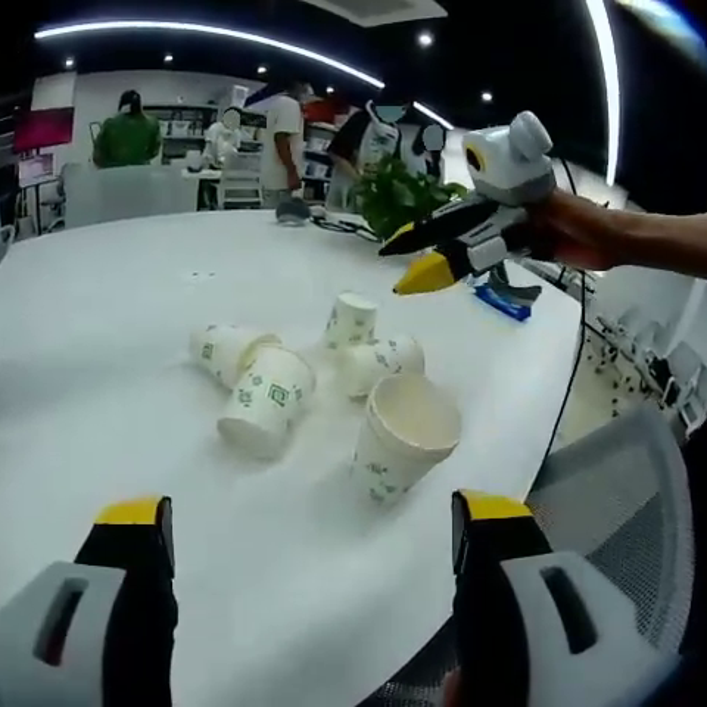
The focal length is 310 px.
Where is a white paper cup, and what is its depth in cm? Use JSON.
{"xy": [270, 396], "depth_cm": 25.5}
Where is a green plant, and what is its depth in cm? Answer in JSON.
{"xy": [395, 198], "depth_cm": 72.2}
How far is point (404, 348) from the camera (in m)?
0.351
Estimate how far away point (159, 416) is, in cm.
28.2
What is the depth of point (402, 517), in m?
0.240
